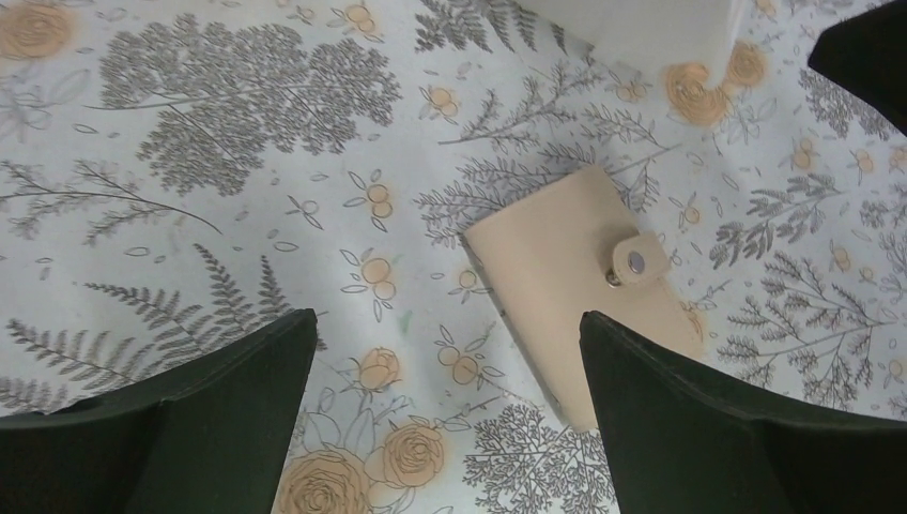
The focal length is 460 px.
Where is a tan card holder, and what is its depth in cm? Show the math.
Pixel: (571, 262)
Edges: (519, 334), (664, 254)
Apparent size = sqrt((664 - 519)^2 + (334 - 254)^2) = 166 px
Real size ≈ 7.8 cm
Depth = focal length * real size / apparent size = 460 * 7.8 / 166 = 21.6 cm
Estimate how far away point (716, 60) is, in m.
0.225
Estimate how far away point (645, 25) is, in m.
0.223
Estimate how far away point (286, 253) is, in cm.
20.4
